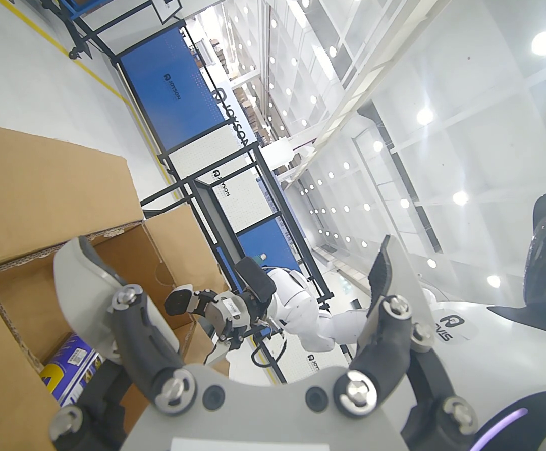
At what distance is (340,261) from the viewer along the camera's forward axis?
7.339 meters

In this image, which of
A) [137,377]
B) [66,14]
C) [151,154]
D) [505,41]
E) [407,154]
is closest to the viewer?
[137,377]

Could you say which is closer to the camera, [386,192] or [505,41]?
[505,41]

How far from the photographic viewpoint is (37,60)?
1.532 metres

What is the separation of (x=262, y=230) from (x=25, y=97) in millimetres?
2508

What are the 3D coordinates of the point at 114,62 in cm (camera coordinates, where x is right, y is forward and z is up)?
(-205.5, 297.0, 211.5)

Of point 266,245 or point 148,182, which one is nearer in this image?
point 148,182

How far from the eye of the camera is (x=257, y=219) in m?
3.283

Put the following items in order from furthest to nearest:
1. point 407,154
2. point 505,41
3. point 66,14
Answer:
point 407,154, point 505,41, point 66,14

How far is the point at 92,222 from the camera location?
29.7cm

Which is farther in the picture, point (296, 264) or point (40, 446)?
point (296, 264)

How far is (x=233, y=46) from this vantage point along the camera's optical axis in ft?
19.256

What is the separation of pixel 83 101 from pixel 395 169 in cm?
638.9

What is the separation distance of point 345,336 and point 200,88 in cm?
345.3

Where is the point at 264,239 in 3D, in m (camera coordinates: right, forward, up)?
(-0.113, 3.260, -0.190)

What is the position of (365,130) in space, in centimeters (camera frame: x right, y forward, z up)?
(241.6, 634.3, 250.1)

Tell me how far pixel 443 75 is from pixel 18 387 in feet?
21.848

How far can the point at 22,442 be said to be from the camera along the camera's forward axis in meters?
0.131

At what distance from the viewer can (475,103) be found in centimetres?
445.6

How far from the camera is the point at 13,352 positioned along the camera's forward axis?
0.157 meters

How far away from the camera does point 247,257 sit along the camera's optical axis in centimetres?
37.7

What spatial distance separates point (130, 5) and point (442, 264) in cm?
781.1

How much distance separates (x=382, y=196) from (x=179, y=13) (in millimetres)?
5944
